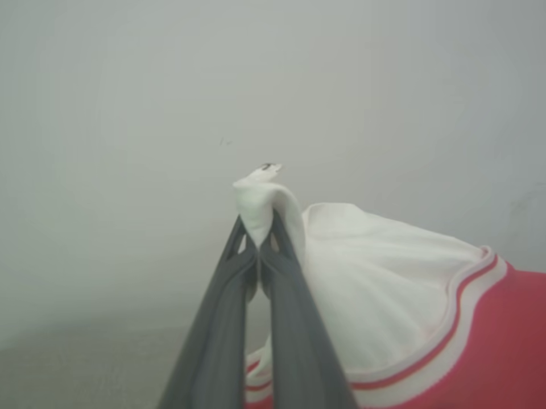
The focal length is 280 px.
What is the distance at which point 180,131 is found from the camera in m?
0.46

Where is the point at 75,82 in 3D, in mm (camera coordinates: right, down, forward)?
(-299, -185, 407)

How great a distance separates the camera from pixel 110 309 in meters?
0.59

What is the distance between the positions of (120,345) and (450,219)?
0.66 meters

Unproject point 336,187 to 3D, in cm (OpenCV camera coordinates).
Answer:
(12.3, -3.3, 53.9)

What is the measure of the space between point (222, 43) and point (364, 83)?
24.1cm

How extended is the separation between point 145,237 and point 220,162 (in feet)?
0.68

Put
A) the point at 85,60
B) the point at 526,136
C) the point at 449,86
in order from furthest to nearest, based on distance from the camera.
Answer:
the point at 526,136 > the point at 449,86 > the point at 85,60

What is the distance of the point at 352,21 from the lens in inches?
16.79

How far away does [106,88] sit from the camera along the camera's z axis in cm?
41.6

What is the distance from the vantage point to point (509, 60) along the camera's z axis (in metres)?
0.48

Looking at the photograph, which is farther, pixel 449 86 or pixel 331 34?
pixel 449 86

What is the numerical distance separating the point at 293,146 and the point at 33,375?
0.49m

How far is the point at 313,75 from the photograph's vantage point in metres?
0.45

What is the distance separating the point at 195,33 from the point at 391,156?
1.301ft

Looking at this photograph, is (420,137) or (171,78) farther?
(420,137)

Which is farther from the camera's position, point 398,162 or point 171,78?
point 398,162

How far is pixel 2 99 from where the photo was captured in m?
0.40

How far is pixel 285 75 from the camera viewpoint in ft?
1.46

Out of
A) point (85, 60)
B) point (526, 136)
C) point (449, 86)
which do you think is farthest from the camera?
point (526, 136)

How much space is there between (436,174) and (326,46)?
0.33 m

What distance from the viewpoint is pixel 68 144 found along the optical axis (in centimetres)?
44.4

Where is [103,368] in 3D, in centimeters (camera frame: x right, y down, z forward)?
(-21.9, 21.4, 35.9)
